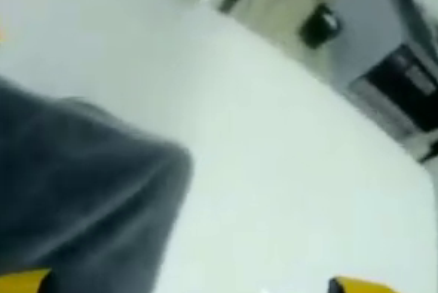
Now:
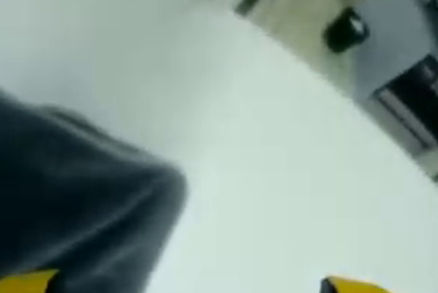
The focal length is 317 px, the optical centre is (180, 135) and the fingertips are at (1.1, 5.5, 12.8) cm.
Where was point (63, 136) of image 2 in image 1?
[82, 122]
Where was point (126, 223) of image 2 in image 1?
[143, 199]
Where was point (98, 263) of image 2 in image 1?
[121, 236]
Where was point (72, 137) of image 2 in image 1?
[90, 123]
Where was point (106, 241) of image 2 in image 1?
[126, 215]
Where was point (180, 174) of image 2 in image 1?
[185, 153]
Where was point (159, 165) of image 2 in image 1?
[168, 145]
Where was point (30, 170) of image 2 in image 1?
[55, 154]
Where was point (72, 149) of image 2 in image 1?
[91, 133]
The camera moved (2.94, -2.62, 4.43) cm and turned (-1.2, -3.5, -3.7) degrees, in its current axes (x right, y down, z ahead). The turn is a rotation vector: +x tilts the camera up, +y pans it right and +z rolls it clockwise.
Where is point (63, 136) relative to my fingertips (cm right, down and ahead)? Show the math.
Match in image 1: (82, 122)
Lens distortion: small
Without the rotation = (82, 122) rotated by (1.2, 3.5, 3.7) degrees = (104, 110)
Parallax in x = 104 − 63 = 41 px
Pixels from centre = 104 − 180 = -76 px
Depth = (focal length × move right − pixels from centre × move ahead) / parallax = (317 × 2.94 − (-76) × 4.43) / 41 = (931.98 − (-336.68)) / 41 = 1268.66 / 41 = 30.9 cm
Right of the camera ≈ -12.0 cm
Down from the camera ≈ 0.0 cm
Offset = (right, down, depth) − fingertips = (-12.0, 0.0, 30.9) − (1.1, 5.5, 12.8) = (-13.1, -5.5, 18.1) cm
Between the fingers? no
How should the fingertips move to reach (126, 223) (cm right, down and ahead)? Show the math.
Match in image 1: (143, 199)
Lens distortion: small
Without the rotation = (143, 199) rotated by (1.2, 3.5, 3.7) degrees = (159, 190)
Parallax in x = 159 − 126 = 33 px
Pixels from centre = 159 − 180 = -21 px
Depth = (focal length × move right − pixels from centre × move ahead) / parallax = (317 × 2.94 − (-21) × 4.43) / 33 = (931.98 − (-93.03)) / 33 = 1025.01 / 33 = 31.1 cm
Right of the camera ≈ -5.4 cm
Down from the camera ≈ 9.0 cm
Offset = (right, down, depth) − fingertips = (-5.4, 9.0, 31.1) − (1.1, 5.5, 12.8) = (-6.5, 3.5, 18.3) cm
Between the fingers? no
